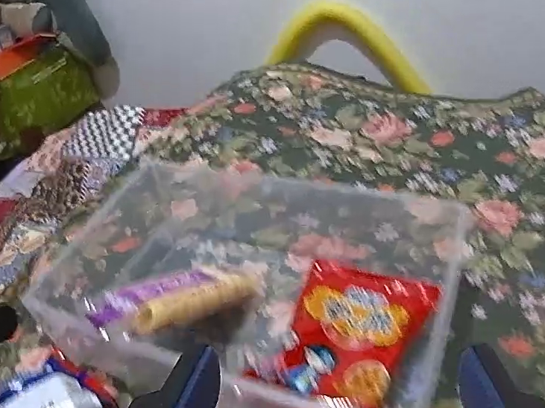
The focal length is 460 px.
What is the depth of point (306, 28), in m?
1.336
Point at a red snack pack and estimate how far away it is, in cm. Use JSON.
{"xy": [356, 319], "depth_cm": 28.1}
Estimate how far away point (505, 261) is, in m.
0.361
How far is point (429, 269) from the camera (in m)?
0.311
